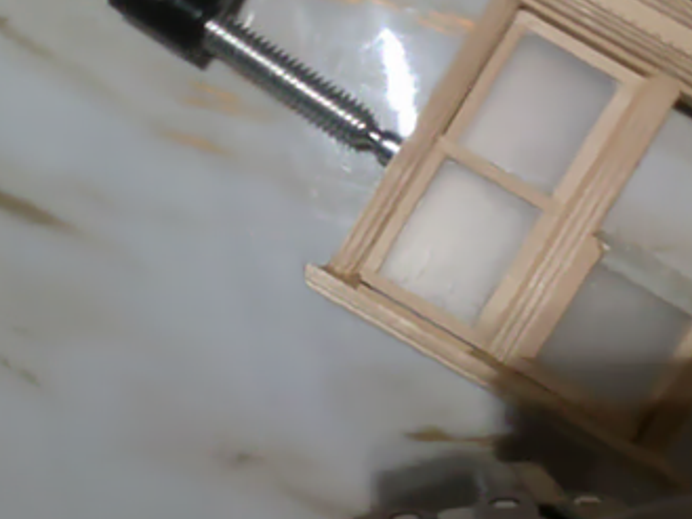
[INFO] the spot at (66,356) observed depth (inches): 15.0
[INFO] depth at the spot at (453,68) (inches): 13.4
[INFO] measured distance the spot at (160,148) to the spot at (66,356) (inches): 3.6
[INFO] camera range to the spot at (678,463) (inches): 14.1
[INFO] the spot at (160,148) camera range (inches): 14.8
